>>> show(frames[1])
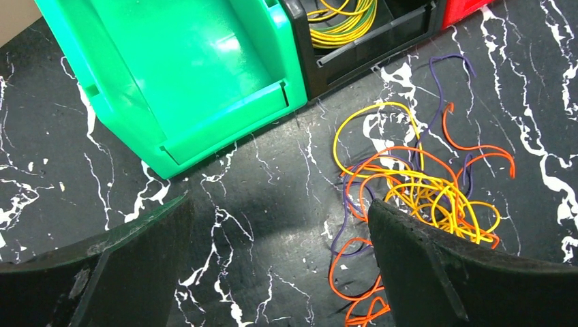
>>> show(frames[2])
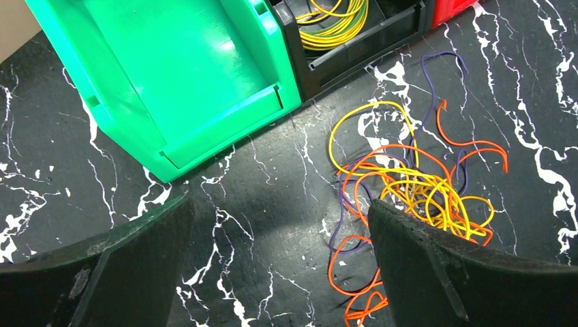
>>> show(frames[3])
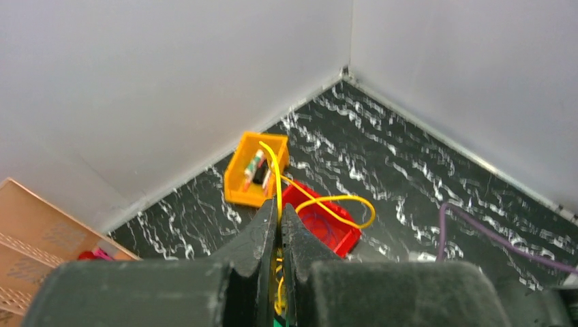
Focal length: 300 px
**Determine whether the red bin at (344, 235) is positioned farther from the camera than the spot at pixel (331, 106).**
no

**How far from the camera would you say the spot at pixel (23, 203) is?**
It's roughly 52.7cm from the lens.

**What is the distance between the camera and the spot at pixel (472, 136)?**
73.4cm.

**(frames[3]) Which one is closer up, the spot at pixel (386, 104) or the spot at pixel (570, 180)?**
The closer one is the spot at pixel (570, 180).

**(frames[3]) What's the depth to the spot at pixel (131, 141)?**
Around 66.8cm.

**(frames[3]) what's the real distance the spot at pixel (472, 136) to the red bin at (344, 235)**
41.7cm or so.

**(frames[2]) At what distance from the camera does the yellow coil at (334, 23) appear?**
The camera is 25.2cm from the yellow coil at (334, 23).

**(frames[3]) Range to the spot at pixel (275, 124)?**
It's 87.7cm away.

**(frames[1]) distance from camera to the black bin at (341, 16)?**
24.6cm from the camera.

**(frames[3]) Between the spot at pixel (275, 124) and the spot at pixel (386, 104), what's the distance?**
Around 33.1cm, point to point.

